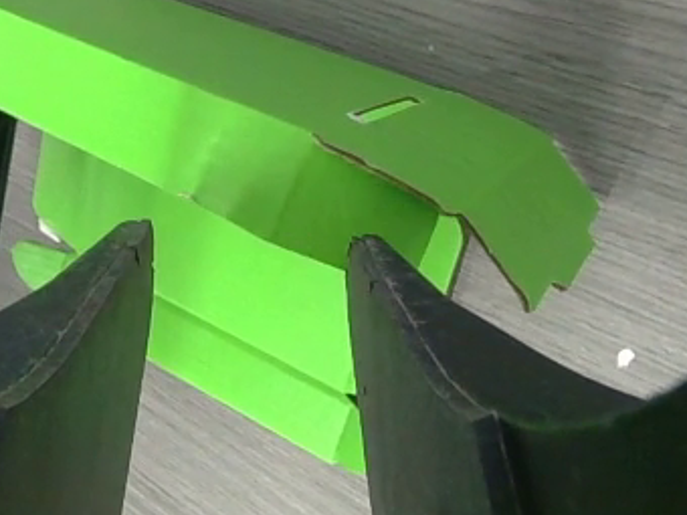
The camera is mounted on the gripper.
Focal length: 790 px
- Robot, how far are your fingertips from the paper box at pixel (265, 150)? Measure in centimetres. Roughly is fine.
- 2 cm
